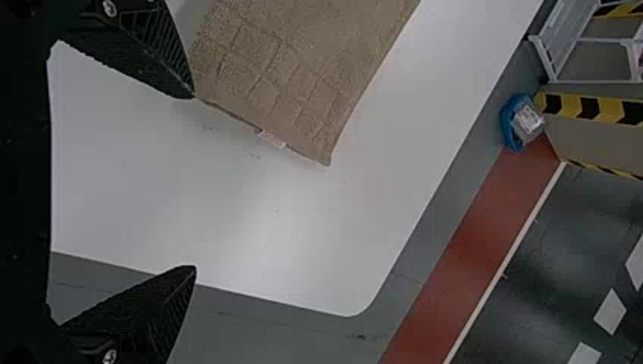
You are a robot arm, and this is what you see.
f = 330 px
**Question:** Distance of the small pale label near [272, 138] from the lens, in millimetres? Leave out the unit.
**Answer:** 301

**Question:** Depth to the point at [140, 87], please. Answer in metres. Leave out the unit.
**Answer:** 0.245

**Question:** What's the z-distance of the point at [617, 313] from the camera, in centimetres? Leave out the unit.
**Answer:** 557.2

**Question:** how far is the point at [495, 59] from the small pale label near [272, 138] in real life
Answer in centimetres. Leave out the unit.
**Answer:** 35.1

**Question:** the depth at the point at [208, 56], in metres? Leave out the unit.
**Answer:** 0.243

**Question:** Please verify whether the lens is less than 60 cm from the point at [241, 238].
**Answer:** Yes.

